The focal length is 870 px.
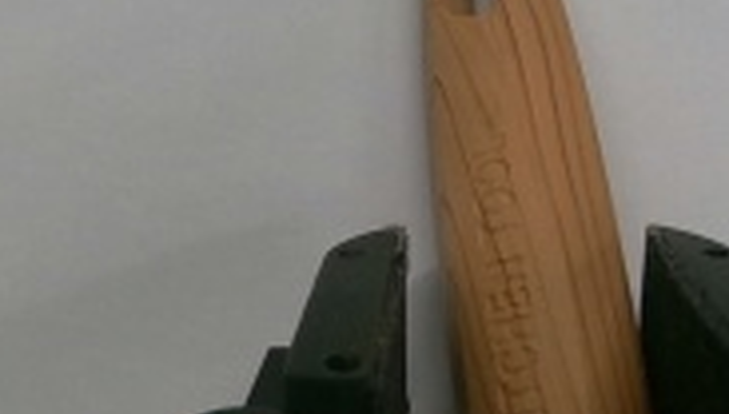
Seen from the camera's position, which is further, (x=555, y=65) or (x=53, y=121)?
(x=53, y=121)

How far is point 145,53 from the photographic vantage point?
127 millimetres

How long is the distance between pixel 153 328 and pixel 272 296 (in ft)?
0.052

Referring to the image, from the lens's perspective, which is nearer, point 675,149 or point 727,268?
point 727,268

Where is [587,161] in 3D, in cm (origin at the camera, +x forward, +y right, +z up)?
(9.5, 2.5, 0.5)

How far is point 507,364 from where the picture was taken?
0.285 ft

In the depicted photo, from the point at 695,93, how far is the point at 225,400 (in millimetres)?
80

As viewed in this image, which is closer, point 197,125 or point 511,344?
point 511,344

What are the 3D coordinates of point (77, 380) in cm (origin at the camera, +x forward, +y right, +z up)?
(11.2, -3.6, -2.2)

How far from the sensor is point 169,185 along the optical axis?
4.75 inches

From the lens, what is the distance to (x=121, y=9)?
13.0 cm

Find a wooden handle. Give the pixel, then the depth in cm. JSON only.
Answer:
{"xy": [539, 252], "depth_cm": 9.0}

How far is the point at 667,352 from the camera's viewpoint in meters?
0.085

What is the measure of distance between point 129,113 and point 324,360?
6.4cm

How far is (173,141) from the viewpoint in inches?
4.84

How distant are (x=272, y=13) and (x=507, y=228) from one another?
5.6 centimetres

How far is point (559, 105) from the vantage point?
96 millimetres

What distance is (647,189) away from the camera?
0.121 m
